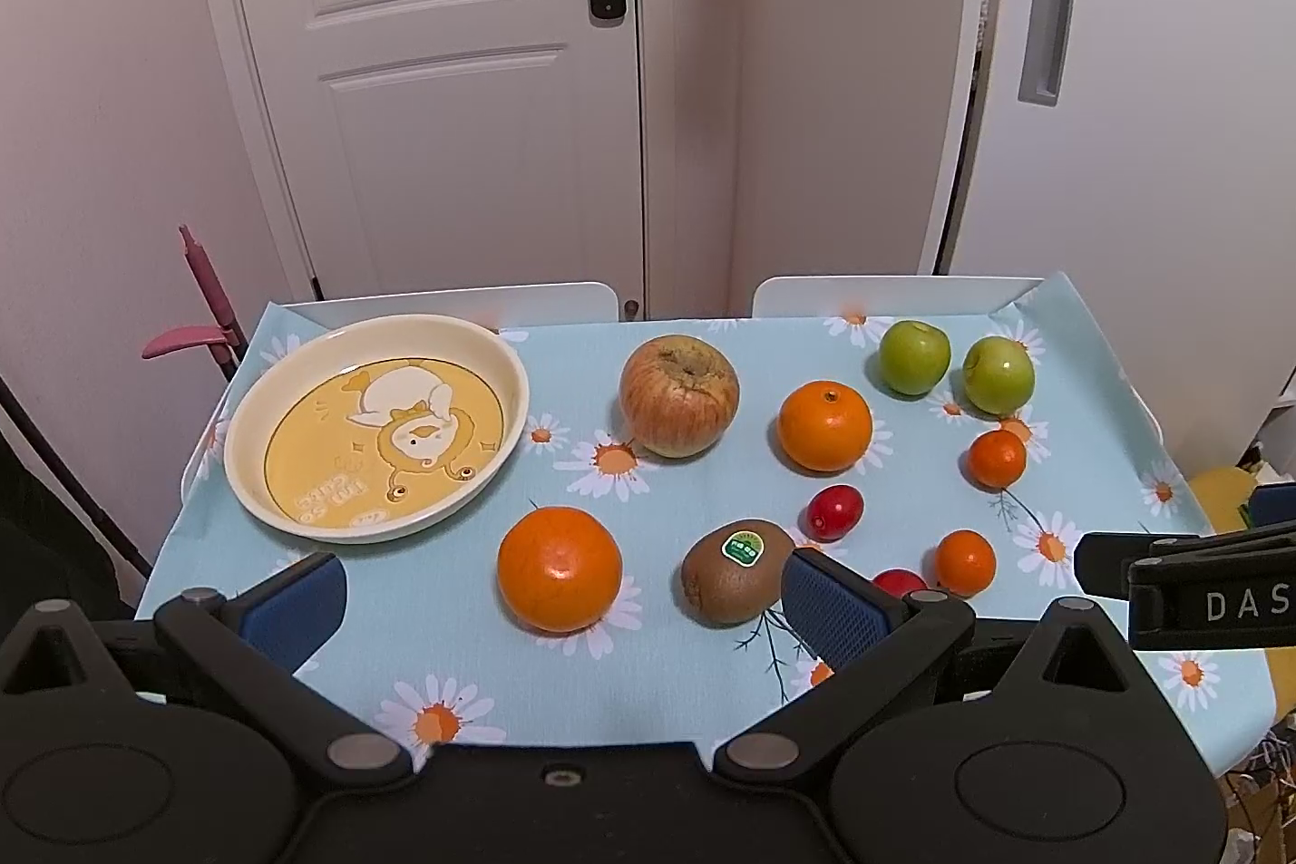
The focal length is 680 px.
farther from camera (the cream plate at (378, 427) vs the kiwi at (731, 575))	the cream plate
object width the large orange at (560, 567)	5.9 centimetres
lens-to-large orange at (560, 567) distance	30.5 centimetres
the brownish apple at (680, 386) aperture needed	6.9 centimetres
